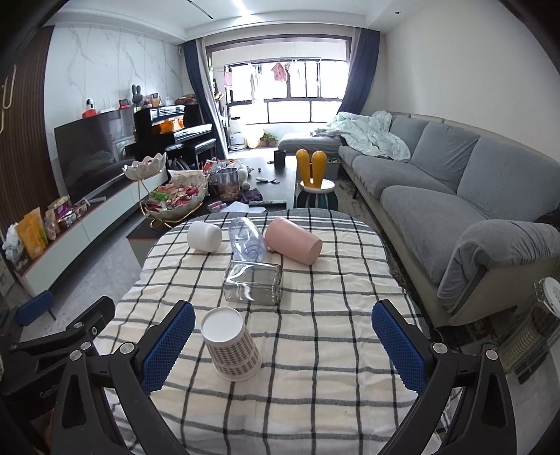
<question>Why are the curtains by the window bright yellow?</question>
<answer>The curtains by the window are dark blue, not yellow.</answer>
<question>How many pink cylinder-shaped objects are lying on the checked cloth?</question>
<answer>There is one pink cylinder-shaped object lying on the cloth.</answer>
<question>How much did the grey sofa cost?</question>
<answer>Can't tell from the photo.</answer>
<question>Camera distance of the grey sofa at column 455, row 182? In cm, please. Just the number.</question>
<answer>112</answer>
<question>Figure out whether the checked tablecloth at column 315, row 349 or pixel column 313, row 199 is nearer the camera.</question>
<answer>checked tablecloth at column 315, row 349</answer>
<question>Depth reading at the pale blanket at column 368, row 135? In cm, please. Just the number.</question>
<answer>201</answer>
